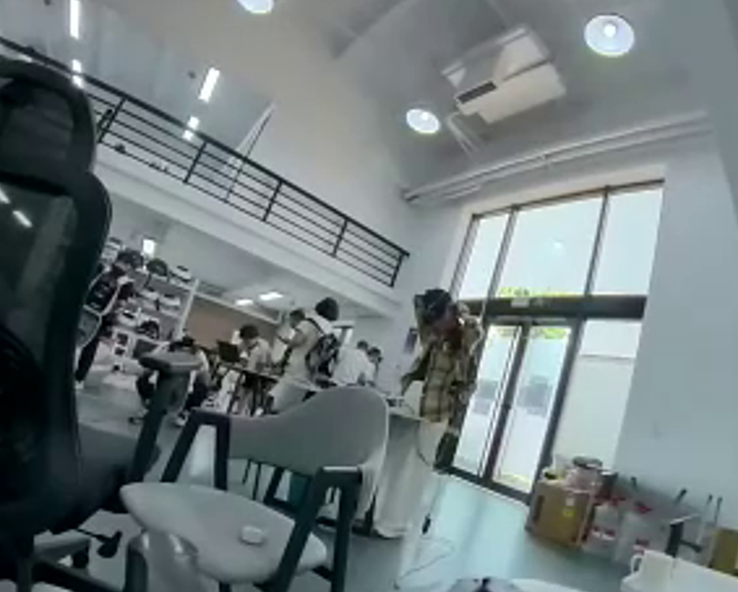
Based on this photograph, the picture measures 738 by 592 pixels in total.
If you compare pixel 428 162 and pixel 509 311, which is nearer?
pixel 509 311

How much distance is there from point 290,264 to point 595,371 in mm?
4410

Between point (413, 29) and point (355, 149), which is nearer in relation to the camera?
point (413, 29)

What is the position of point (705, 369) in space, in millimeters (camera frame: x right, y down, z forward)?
(3032, 539, 2711)

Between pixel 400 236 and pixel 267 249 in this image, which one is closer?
pixel 267 249

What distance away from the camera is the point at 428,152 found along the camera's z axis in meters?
7.072

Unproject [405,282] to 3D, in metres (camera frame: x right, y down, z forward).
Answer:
(0.614, -0.233, 6.914)

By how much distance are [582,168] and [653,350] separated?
2817 mm

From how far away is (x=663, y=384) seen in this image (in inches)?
117.59

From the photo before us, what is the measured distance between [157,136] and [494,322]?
5.327 metres

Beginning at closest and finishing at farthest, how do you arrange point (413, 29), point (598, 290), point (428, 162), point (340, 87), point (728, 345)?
point (728, 345) < point (598, 290) < point (413, 29) < point (340, 87) < point (428, 162)

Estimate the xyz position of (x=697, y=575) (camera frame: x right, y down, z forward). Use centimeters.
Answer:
(98.5, 84.2, 73.1)

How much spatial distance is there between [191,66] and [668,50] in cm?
601.2

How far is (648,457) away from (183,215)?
6.053 meters

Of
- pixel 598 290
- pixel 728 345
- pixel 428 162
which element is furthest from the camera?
pixel 428 162

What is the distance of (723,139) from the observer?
53.90 inches

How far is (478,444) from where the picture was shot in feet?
15.819

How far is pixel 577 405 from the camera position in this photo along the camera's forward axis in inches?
156.93

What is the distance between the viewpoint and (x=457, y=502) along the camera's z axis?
3383 millimetres

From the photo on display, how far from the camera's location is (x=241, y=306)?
6.067 m

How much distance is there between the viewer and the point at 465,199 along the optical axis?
656.5 cm

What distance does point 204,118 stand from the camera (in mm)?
5748

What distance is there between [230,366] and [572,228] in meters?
4.604
